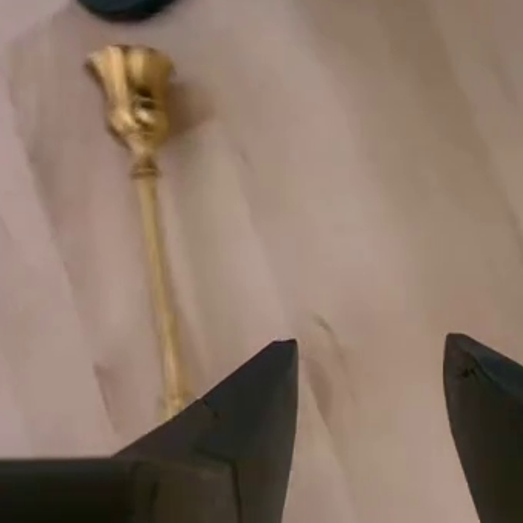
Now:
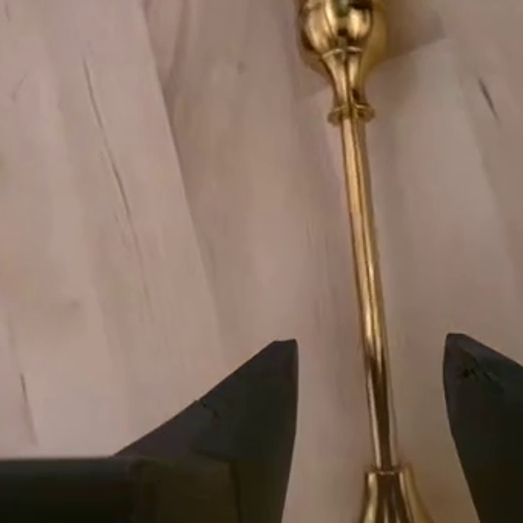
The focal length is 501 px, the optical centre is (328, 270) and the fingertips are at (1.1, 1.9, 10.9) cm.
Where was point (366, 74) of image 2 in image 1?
[157, 147]
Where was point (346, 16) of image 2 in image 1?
[139, 113]
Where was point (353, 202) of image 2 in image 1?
[146, 235]
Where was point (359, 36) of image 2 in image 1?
[148, 124]
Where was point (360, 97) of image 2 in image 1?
[152, 163]
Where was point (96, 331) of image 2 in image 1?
out of view
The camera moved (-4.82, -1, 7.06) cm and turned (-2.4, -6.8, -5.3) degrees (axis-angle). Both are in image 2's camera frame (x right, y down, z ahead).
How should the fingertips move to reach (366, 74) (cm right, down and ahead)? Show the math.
Same point in image 1: (157, 147)
Lens distortion: small
Corrected for the turn = (157, 147) rotated by (2.4, 6.8, 5.3) degrees = (232, 116)
Shift in x = 232 - 366 = -134 px
Pixels from centre = 232 - 328 = -96 px
Depth = (focal length · move right - pixels from centre · move ahead) / shift = (501 · (-4.82) - (-96) · 7.06) / (-134) = (-2414.82 - (-677.76)) / (-134) = -1737.06 / (-134) = 13.0 cm
Right of the camera = (x - centre x) · depth / focal length = (366 - 328) · 13.0 / 501 = 1.0 cm
Down from the camera = (y - centre y) · depth / focal length = (74 - 270) · 13.0 / 501 = -5.1 cm
Offset = (right, down, depth) - fingertips = (1.0, -5.1, 13.0) - (1.1, 1.9, 10.9) = (-0.1, -7.0, 2.1) cm
Is that point where the fingertips would close? no
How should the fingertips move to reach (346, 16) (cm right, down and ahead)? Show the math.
Same point in image 1: (139, 113)
Lens distortion: small
Corrected for the turn = (139, 113) rotated by (2.4, 6.8, 5.3) degrees = (218, 82)
Shift in x = 218 - 346 = -128 px
Pixels from centre = 218 - 328 = -110 px
Depth = (focal length · move right - pixels from centre · move ahead) / shift = (501 · (-4.82) - (-110) · 7.06) / (-128) = (-2414.82 - (-776.6)) / (-128) = -1638.22 / (-128) = 12.8 cm
Right of the camera = (x - centre x) · depth / focal length = (346 - 328) · 12.8 / 501 = 0.5 cm
Down from the camera = (y - centre y) · depth / focal length = (16 - 270) · 12.8 / 501 = -6.5 cm
Offset = (right, down, depth) - fingertips = (0.5, -6.5, 12.8) - (1.1, 1.9, 10.9) = (-0.6, -8.4, 1.9) cm
Is that point where the fingertips would close? no
